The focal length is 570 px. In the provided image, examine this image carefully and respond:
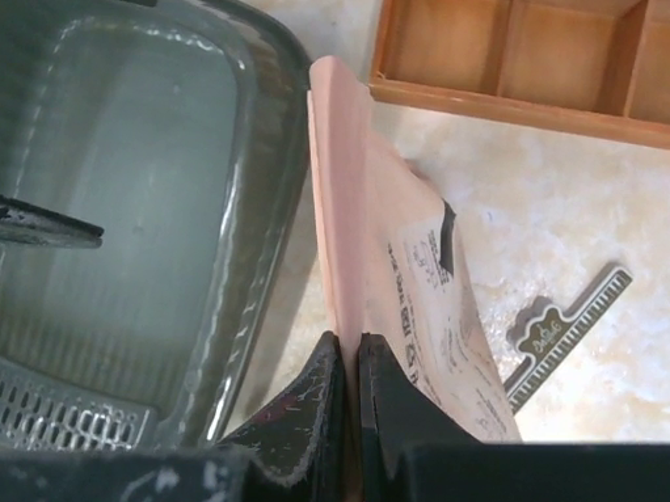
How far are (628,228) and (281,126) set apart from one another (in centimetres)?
26.4

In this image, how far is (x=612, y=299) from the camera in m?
0.41

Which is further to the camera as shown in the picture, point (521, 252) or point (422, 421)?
point (521, 252)

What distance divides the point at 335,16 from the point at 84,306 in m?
0.31

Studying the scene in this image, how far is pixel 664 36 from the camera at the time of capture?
1.294ft

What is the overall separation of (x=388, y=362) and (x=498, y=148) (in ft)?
1.11

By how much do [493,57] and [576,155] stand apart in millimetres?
95

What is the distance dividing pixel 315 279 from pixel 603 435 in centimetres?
25.5

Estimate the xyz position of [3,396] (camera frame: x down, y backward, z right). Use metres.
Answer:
(0.104, -0.416, -0.236)

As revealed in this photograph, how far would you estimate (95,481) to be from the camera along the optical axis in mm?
33

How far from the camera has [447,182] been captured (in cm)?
42.8

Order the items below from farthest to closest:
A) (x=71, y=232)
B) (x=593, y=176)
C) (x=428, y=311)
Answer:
1. (x=593, y=176)
2. (x=428, y=311)
3. (x=71, y=232)

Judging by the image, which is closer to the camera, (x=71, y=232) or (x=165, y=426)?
(x=71, y=232)

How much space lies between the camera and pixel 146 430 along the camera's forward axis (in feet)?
1.28

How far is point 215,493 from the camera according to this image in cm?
3.2

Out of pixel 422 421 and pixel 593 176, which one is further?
pixel 593 176

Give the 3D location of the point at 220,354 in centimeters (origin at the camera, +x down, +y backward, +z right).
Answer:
(6.7, -37.2, -7.3)

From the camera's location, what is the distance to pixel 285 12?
443mm

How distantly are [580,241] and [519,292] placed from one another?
5.9 cm

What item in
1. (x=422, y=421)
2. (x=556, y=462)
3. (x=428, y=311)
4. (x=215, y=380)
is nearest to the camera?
(x=556, y=462)

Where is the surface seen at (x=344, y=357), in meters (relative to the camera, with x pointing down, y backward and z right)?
(0.023, -0.124, 0.002)

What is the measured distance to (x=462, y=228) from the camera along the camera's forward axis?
42.8 cm

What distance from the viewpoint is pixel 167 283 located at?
46.7 cm
